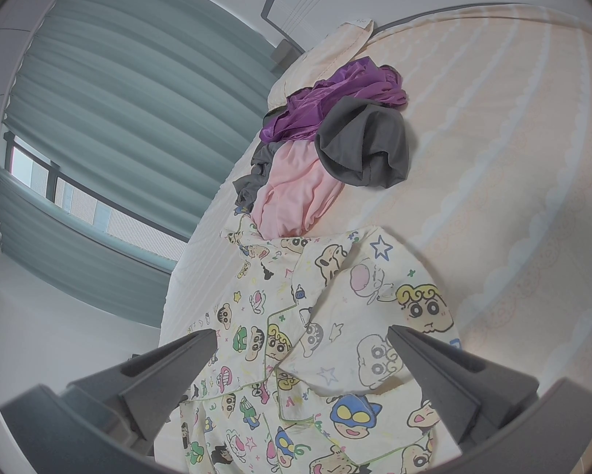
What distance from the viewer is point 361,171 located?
0.196 metres

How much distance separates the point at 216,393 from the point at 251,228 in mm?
323

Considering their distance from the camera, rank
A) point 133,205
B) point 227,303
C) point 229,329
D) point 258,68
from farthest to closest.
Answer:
point 133,205, point 258,68, point 227,303, point 229,329

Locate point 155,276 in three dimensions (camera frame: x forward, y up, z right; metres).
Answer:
(1.713, -0.421, -1.508)

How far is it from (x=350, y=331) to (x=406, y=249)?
3.88 inches

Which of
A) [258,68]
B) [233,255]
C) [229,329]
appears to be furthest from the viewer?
[258,68]

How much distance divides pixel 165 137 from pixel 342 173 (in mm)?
1526

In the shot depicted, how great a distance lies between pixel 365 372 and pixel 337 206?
0.209 m

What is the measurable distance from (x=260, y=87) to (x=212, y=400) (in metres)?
1.752

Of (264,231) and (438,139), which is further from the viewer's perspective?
(264,231)

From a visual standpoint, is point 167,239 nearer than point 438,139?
No

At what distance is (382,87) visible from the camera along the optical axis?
0.746 ft

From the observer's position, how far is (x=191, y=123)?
3.767 feet

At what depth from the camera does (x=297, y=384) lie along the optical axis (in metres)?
0.184

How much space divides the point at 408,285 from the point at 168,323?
1.160 metres

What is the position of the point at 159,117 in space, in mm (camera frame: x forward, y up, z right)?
(1033, 865, -992)

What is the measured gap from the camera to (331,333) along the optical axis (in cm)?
18.8

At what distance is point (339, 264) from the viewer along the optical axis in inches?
8.23

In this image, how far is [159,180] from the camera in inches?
50.25

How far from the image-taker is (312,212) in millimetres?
275

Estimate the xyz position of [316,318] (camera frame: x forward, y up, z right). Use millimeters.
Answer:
(212, -96, 24)

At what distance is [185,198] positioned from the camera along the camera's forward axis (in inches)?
56.57

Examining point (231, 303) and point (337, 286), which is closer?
point (337, 286)
